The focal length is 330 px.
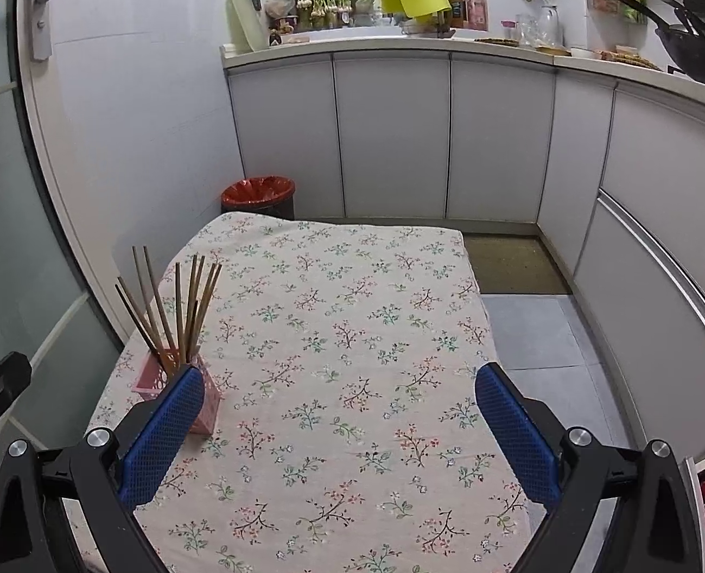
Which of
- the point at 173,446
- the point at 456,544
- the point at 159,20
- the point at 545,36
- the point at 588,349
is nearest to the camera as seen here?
the point at 173,446

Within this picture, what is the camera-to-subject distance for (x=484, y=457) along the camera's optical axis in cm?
33.1

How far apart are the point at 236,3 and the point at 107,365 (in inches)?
50.13

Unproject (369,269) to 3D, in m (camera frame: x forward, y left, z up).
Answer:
(0.633, -0.033, 0.032)

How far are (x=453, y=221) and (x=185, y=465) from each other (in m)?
1.20

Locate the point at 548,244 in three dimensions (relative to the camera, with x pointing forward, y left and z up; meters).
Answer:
(1.123, -0.754, 0.153)

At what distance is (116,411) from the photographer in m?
0.39

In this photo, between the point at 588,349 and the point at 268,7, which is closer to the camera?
the point at 588,349

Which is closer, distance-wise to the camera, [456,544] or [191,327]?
[456,544]

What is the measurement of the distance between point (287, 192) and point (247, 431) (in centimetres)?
80.9

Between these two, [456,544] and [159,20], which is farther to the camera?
[159,20]

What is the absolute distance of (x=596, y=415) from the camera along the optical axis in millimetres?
631

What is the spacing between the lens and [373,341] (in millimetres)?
498

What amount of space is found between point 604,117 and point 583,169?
0.20 m

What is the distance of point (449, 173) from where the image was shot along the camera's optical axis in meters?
1.14

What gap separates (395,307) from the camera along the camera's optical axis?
55.0 centimetres

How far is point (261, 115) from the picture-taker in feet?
3.52

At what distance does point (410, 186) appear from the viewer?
3.908 feet

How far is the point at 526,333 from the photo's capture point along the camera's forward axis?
0.88m

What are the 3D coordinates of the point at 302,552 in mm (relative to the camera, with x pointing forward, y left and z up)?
(260, 48, -273)

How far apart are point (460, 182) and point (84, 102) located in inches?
46.79

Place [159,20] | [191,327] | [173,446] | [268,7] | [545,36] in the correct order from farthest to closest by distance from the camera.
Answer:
[268,7] → [545,36] → [159,20] → [191,327] → [173,446]

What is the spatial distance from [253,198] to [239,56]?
536 mm
